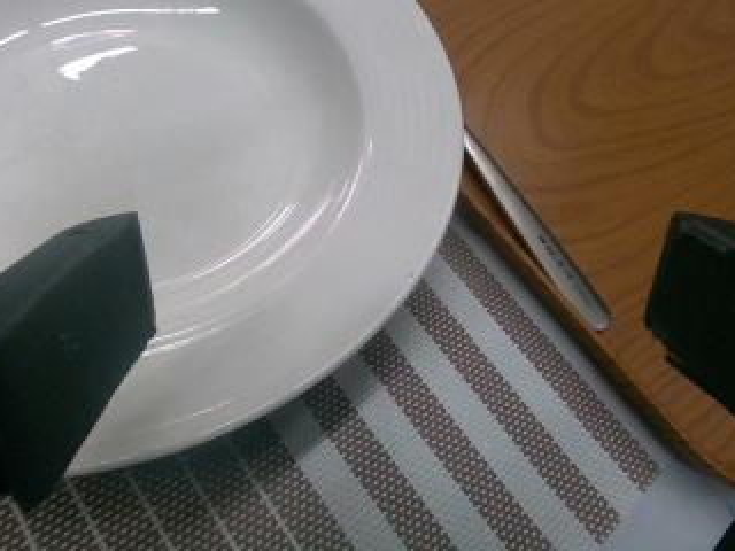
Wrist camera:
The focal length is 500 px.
**What's the straight distance from the silver utensil near <536, 230> over to the surface at <499, 99>, in cm? Digits only.**
6.3

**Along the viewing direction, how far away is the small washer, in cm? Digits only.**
Small washer not found.

